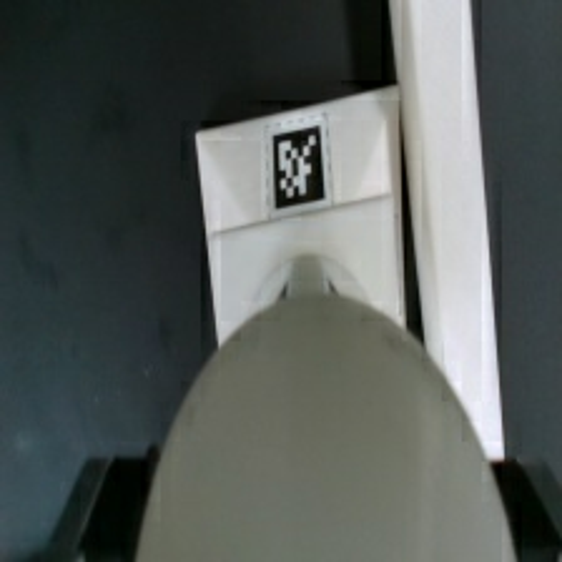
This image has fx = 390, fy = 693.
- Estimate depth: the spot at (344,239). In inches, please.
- 6.2 inches
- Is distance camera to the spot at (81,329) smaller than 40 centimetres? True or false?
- True
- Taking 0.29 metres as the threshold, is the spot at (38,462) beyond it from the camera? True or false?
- False
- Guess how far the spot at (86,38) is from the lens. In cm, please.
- 17.0 centimetres
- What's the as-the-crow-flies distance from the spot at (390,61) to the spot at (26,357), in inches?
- 7.4 inches
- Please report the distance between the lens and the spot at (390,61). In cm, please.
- 16.7 centimetres
